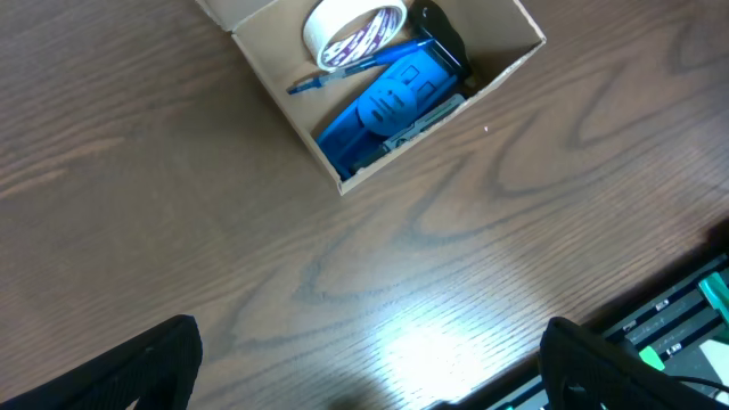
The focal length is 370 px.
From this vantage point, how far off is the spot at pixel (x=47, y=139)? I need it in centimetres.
approx. 35.3 cm
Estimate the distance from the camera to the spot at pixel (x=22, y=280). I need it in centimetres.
approx. 34.4 cm
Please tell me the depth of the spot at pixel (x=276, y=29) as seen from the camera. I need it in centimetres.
approx. 28.8 cm
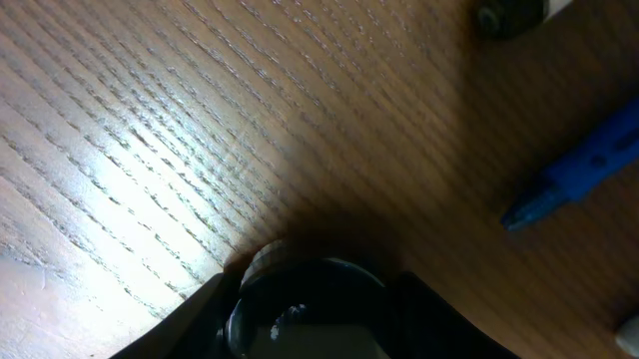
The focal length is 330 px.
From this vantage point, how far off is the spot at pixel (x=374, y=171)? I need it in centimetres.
approx. 9.2 cm
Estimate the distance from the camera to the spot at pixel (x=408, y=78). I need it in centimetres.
approx. 8.7 cm
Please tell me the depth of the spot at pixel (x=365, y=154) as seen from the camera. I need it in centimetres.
approx. 9.1 cm
